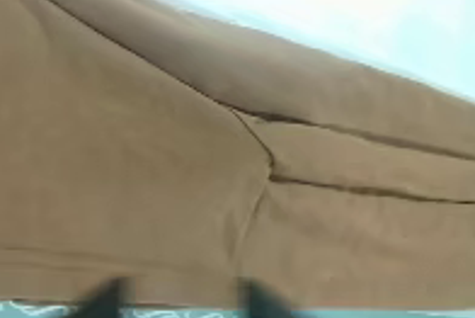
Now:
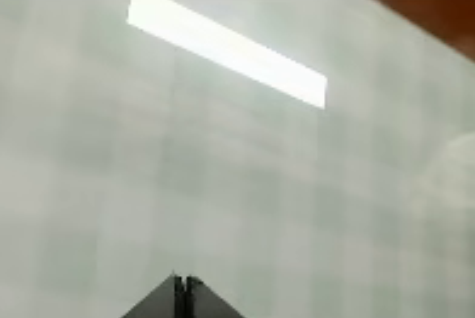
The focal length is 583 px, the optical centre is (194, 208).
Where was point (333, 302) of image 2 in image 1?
[388, 239]
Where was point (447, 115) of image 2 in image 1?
out of view
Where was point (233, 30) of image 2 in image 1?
out of view
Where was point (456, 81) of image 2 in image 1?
out of view
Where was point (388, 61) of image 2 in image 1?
out of view
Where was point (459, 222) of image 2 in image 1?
out of view
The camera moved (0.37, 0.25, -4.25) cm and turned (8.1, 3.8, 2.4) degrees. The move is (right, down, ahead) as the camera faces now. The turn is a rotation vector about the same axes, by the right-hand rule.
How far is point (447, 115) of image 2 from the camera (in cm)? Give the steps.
Match in image 1: out of view, so can't triangulate
Estimated depth ≈ 61.1 cm
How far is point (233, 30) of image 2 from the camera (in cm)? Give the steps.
Match in image 1: out of view, so can't triangulate
Estimated depth ≈ 45.8 cm
